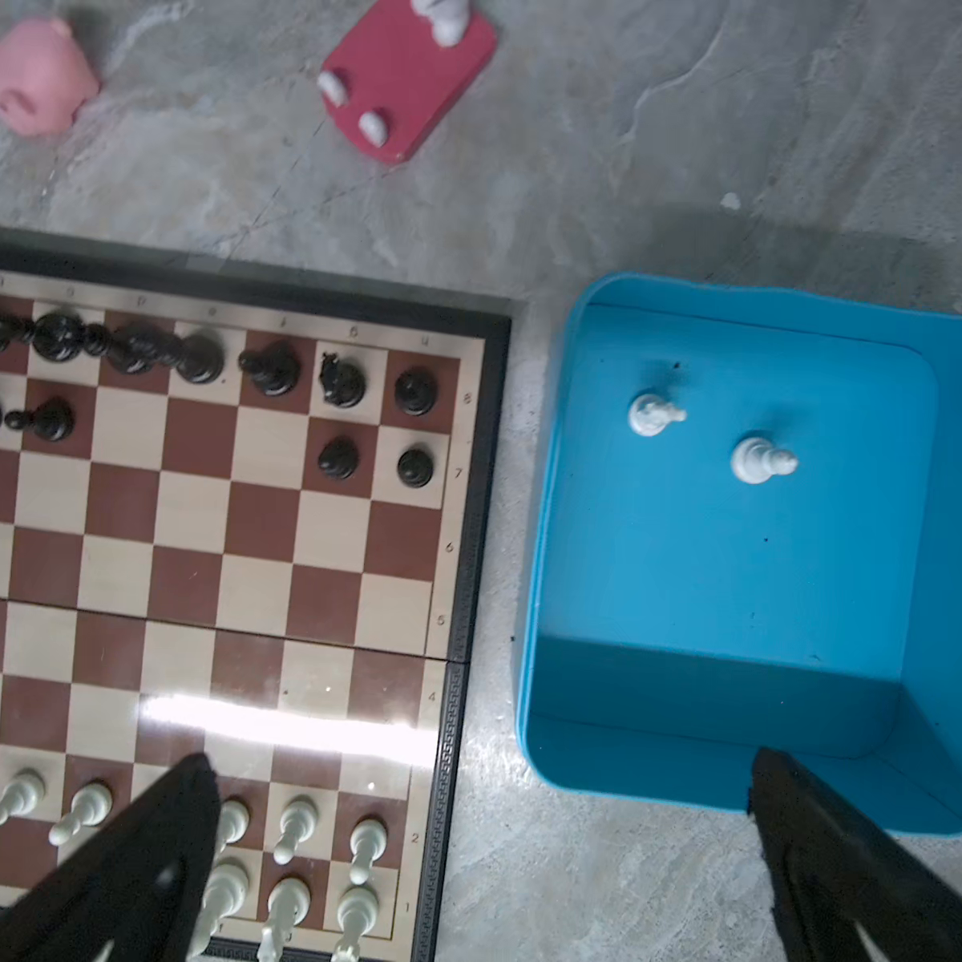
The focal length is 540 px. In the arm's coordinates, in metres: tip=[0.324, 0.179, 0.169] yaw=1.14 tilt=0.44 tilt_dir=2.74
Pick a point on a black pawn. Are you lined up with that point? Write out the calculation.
Black pawn: at (414, 466)
Where the gripper would land: (478, 587)
Gap right in the picture ≈ -0.027 m
Gap up in the picture ≈ 0.050 m
Picture right, in the arm's axes = (cos(yaw), sin(yaw)) = (cos(1.14), sin(1.14)) = (0.418, 0.909)
Picture up, in the arm's axes = (-sin(yaw), cos(yaw)) = (-0.909, 0.418)
Move = gap right · picture right + gap up · picture up = -0.027 · (0.418, 0.909) + 0.050 · (-0.909, 0.418) = (-0.057, -0.004) m
New position = tip + move = (0.324, 0.179) + (-0.057, -0.004) = (0.267, 0.175) m
Length of the move = √((-0.057)² + (-0.004)²) = 0.057 m
Lined up (within 0.02 m)? 0.057 ≥ 0.02, so no
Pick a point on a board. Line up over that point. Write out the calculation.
Board: at (126, 596)
Where the gripper would land: (478, 587)
Gap right in the picture ≈ -0.157 m
Gap up in the picture ≈ -0.004 m
Picture right, in the arm's axes = (cos(yaw), sin(yaw)) = (cos(1.14), sin(1.14)) = (0.418, 0.909)
Picture up, in the arm's axes = (-sin(yaw), cos(yaw)) = (-0.909, 0.418)
Move = gap right · picture right + gap up · picture up = -0.157 · (0.418, 0.909) + (-0.004) · (-0.909, 0.418) = (-0.062, -0.144) m
New position = tip + move = (0.324, 0.179) + (-0.062, -0.144) = (0.262, 0.035) m
Length of the move = √((-0.062)² + (-0.144)²) = 0.157 m
Lined up before moving (within 0.02 m)? 0.157 ≥ 0.02, so no
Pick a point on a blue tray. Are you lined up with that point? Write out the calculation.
Blue tray: at (810, 612)
Where the gripper would land: (478, 587)
Gap right in the picture ≈ 0.155 m
Gap up in the picture ≈ -0.014 m
Picture right, in the arm's axes = (cos(yaw), sin(yaw)) = (cos(1.14), sin(1.14)) = (0.418, 0.909)
Picture up, in the arm's axes = (-sin(yaw), cos(yaw)) = (-0.909, 0.418)
Move = gap right · picture right + gap up · picture up = 0.155 · (0.418, 0.909) + (-0.014) · (-0.909, 0.418) = (0.078, 0.135) m
New position = tip + move = (0.324, 0.179) + (0.078, 0.135) = (0.402, 0.314) m
Length of the move = √(0.078² + 0.135²) = 0.156 m
Lined up (within 0.02 m)? 0.156 ≥ 0.02, so no
